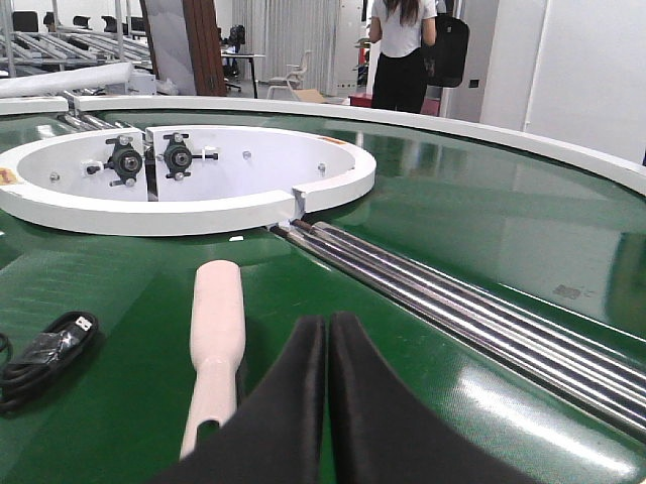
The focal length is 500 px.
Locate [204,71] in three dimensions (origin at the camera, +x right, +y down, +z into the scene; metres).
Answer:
(-0.486, -0.623, 2.003)

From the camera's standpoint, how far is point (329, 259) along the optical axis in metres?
0.595

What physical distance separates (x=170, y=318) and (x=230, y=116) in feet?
3.931

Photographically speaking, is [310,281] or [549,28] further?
[549,28]

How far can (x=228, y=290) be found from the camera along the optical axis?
39.5 cm

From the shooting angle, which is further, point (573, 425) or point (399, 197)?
point (399, 197)

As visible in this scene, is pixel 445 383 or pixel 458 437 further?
pixel 445 383

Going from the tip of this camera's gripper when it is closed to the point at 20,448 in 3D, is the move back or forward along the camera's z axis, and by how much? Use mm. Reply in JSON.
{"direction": "forward", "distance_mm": 185}

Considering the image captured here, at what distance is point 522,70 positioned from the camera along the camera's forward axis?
334.0 cm

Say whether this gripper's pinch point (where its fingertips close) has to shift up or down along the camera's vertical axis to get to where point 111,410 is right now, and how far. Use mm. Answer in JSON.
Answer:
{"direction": "down", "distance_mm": 96}

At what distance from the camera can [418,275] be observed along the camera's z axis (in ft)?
1.860

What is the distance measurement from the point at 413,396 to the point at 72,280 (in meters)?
0.506

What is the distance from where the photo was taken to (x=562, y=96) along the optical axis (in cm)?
320.1

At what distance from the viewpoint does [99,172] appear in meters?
0.990

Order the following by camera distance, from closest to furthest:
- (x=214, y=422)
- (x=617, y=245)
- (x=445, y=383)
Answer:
(x=214, y=422), (x=445, y=383), (x=617, y=245)

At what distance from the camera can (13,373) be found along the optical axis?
35.1 centimetres

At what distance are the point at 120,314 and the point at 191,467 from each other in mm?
430

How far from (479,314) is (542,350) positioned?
0.069 m

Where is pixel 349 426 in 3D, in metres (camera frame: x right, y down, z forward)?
(0.004, 0.031, 0.078)

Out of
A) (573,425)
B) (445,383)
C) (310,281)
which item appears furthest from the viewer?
(310,281)

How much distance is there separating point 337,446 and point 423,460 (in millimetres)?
23

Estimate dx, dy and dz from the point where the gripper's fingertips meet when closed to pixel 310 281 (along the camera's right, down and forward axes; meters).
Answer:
(-0.017, 0.030, 0.419)

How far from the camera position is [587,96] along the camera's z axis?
121.72 inches

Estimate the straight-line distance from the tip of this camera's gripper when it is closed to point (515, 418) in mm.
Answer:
292

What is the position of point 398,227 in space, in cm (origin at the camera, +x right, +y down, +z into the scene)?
(10.4, 0.2, 71.4)

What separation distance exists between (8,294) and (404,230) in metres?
0.474

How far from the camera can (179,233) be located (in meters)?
0.618
